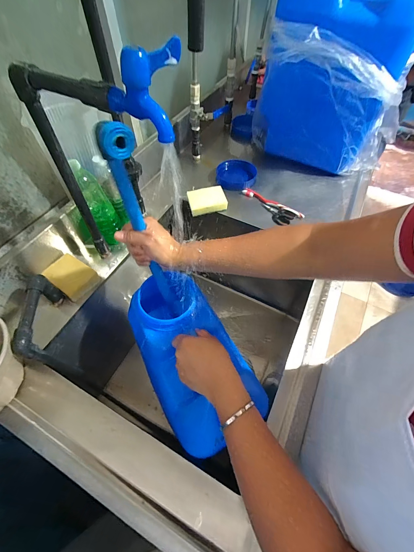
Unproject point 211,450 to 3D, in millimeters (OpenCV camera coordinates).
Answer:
(7, 268, 385)

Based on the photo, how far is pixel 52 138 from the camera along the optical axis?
1.266 feet

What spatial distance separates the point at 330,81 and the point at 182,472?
34.26 inches

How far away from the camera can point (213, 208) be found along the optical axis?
26.84 inches

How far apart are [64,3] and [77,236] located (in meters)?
0.48

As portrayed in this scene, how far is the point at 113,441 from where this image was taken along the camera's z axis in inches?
15.74

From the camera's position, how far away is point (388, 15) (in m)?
0.52

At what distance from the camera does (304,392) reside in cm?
43.5

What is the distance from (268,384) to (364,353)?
20.17 inches

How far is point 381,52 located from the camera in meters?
0.55

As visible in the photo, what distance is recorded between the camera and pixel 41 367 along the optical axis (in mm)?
479

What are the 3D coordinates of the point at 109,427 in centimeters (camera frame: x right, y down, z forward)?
(-15.9, 24.8, 41.0)

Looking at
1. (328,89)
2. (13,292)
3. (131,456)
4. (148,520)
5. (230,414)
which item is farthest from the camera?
(328,89)

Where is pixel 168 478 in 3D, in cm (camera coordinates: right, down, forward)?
(-5.8, 30.3, 37.6)

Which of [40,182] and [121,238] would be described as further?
[40,182]

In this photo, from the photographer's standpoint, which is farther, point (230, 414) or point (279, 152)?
point (279, 152)

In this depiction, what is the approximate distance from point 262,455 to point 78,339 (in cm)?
44.8

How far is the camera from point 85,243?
0.63 metres

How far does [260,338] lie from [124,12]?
0.96 meters

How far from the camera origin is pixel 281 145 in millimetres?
795

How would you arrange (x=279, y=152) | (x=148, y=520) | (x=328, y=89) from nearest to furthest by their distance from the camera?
(x=148, y=520), (x=328, y=89), (x=279, y=152)

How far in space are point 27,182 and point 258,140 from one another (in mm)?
682
